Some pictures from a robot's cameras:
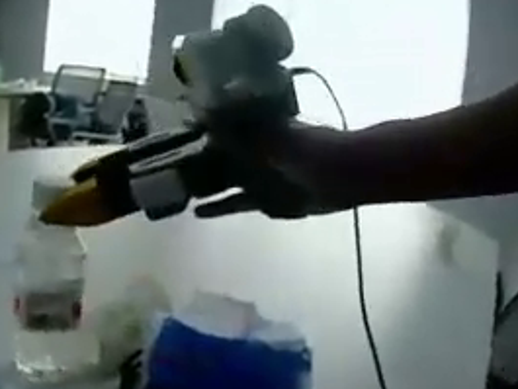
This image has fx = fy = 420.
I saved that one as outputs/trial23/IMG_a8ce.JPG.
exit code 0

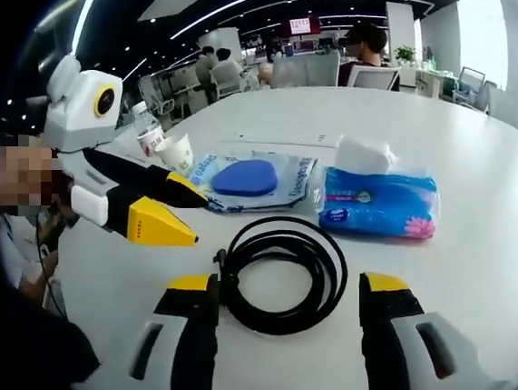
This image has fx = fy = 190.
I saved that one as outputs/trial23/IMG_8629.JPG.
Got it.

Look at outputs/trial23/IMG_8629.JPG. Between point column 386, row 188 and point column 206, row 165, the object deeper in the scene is point column 206, row 165.
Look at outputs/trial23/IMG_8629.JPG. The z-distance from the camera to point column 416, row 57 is 1703 mm.
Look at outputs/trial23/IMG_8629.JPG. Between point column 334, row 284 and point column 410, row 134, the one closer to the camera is point column 334, row 284.
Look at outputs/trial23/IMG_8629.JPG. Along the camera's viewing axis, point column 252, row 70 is 2938 mm out.
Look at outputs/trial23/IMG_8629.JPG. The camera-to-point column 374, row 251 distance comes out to 170 mm.
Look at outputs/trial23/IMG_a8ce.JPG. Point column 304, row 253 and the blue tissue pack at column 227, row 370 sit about 367 mm from each other.
